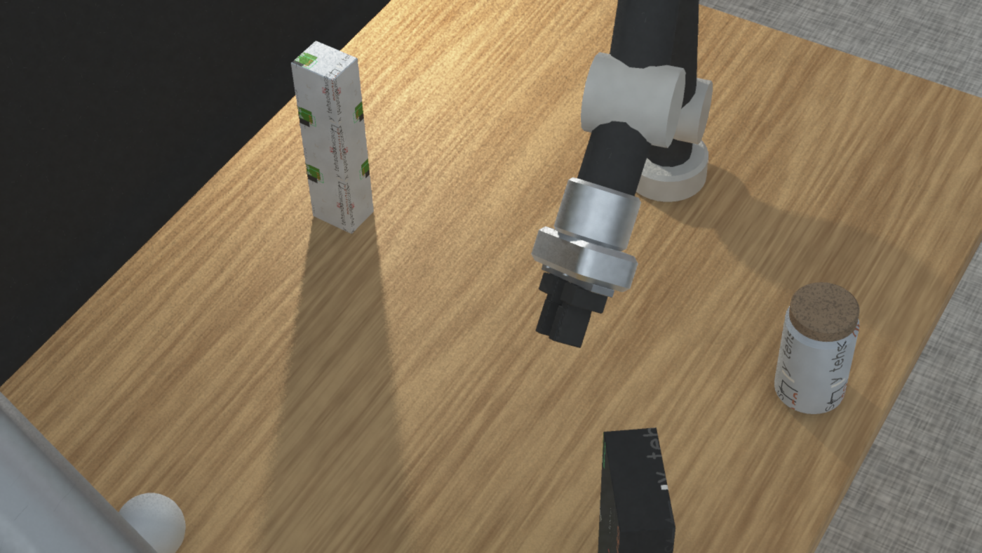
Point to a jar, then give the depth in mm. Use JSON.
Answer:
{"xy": [817, 348], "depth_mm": 1348}

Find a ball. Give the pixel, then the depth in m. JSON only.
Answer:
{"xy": [156, 521], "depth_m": 1.293}

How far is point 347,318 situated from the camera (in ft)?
4.939

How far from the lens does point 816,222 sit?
157.7cm

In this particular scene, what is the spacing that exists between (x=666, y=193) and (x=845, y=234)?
0.580ft

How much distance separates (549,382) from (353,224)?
0.268 meters

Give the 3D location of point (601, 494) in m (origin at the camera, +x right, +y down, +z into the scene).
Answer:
(0.084, 0.167, 1.242)

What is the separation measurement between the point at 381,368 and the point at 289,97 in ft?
1.459

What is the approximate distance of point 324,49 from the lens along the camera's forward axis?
1467 mm

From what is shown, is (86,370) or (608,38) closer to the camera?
(86,370)

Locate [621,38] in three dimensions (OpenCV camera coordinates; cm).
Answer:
(9.9, -18.1, 123.3)

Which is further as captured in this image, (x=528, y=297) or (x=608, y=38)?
(x=608, y=38)

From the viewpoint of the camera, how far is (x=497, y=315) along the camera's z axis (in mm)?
1504

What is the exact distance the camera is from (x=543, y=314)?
1262mm

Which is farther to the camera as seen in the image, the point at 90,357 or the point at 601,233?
the point at 90,357

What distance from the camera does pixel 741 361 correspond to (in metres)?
1.461

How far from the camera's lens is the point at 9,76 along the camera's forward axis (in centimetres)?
137.3

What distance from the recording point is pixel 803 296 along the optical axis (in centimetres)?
136.1

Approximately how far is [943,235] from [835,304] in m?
0.263
